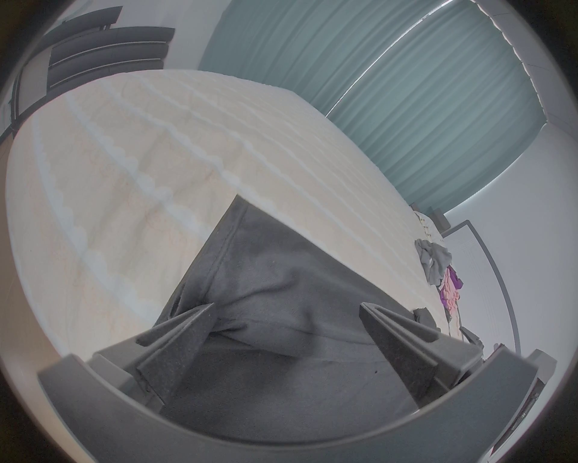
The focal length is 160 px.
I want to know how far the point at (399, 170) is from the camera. The camera is 135.0 cm from the point at (399, 170).
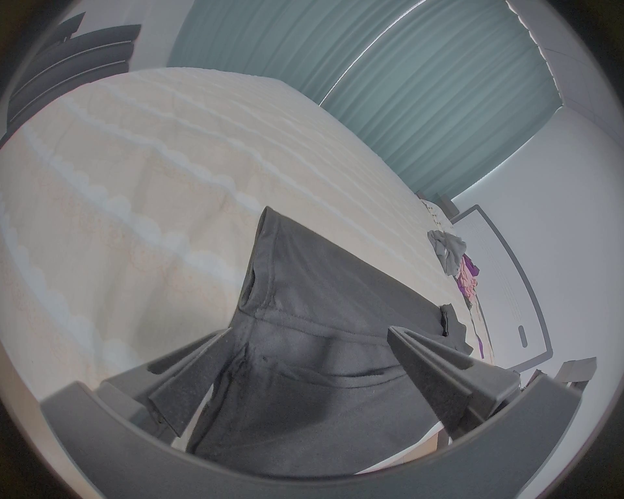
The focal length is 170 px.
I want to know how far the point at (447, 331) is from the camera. The camera is 27.7 cm from the point at (447, 331).
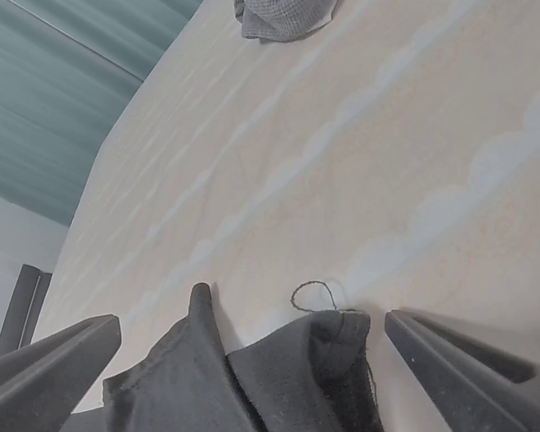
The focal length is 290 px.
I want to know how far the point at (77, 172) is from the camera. The camera is 189.8 cm from the point at (77, 172).
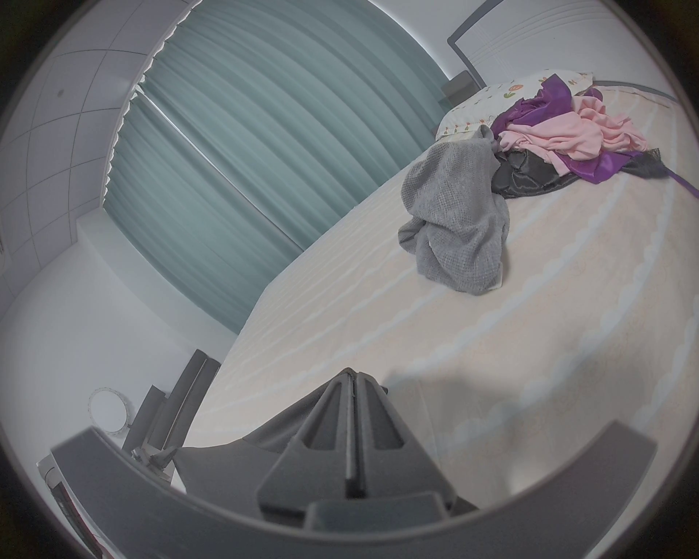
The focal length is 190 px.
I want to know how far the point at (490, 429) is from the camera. The camera is 9.3 cm from the point at (490, 429).
